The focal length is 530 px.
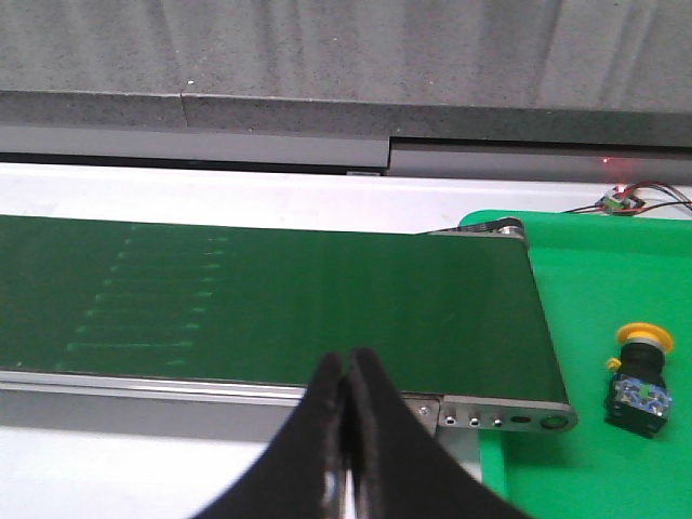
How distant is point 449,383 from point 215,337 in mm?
158

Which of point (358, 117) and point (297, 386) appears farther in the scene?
point (358, 117)

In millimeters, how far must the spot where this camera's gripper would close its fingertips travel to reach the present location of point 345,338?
242

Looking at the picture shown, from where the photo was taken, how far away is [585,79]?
1.906 ft

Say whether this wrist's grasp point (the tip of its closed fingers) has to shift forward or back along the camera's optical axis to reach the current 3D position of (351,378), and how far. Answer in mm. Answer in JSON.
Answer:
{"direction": "back", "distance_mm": 18}

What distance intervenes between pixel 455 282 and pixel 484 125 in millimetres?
228

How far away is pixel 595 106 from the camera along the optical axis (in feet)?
1.75

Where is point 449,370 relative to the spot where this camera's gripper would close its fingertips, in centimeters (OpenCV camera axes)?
(6.2, 4.6, 22.0)

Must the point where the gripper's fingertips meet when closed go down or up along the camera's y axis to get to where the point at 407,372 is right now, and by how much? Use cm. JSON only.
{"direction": "down", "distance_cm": 4.7}

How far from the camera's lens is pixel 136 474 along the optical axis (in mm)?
366

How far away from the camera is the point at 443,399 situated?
32.3 centimetres

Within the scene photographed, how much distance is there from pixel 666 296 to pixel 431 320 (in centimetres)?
24.2

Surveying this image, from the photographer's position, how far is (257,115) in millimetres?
565

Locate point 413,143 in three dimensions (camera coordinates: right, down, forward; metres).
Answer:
(0.071, -0.117, 0.590)

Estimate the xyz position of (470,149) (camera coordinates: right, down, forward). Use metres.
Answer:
(0.134, -0.110, 0.589)

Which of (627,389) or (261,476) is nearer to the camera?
(261,476)

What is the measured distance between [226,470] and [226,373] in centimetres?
7.8

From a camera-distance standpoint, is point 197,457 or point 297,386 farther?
point 197,457

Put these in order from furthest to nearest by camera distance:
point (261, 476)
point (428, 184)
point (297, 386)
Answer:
point (428, 184)
point (297, 386)
point (261, 476)

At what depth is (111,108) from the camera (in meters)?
0.57

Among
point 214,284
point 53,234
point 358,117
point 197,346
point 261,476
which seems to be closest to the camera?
point 261,476

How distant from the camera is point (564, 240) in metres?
0.51

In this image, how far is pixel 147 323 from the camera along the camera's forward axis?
371 millimetres

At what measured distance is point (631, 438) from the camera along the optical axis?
1.213ft

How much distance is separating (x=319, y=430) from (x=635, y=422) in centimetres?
35.8

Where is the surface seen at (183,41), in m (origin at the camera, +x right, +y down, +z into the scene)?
(-0.206, -0.255, 0.657)

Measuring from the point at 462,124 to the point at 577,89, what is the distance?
0.427 ft
